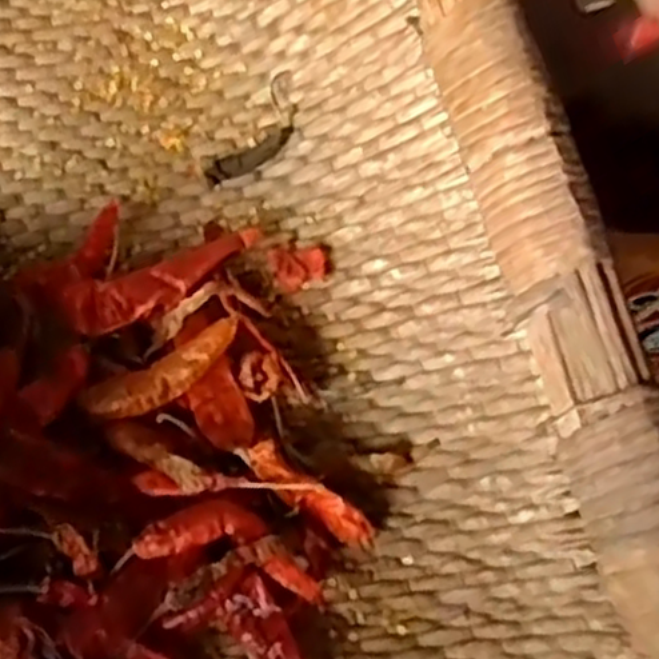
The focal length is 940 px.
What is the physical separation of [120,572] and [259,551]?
51 mm

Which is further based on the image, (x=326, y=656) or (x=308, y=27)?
(x=308, y=27)

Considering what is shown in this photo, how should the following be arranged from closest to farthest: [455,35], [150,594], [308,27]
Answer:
[150,594] → [455,35] → [308,27]

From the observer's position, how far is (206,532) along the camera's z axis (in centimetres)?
34.1

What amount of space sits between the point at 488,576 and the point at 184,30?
302 mm

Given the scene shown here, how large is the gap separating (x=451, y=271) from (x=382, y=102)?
87mm

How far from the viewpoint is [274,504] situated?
0.361m

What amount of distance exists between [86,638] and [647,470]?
0.203 metres

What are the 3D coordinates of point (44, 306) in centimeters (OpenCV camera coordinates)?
(-12.1, -1.0, 39.6)

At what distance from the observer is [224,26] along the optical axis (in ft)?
1.548

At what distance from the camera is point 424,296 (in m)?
0.391

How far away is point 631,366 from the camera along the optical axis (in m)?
0.341

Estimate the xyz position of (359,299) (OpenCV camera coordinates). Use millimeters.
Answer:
(13, -13, 406)

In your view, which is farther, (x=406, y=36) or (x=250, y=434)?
(x=406, y=36)

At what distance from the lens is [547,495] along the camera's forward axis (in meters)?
0.355

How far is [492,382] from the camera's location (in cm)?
37.2

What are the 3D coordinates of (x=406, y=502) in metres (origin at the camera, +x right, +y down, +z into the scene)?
(0.030, 0.068, 0.374)

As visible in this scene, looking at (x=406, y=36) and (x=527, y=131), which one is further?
(x=406, y=36)

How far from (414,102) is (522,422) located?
5.74 inches

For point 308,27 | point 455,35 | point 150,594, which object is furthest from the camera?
point 308,27

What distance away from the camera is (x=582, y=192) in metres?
0.357

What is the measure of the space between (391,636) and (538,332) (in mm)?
126

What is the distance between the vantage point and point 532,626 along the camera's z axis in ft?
1.131
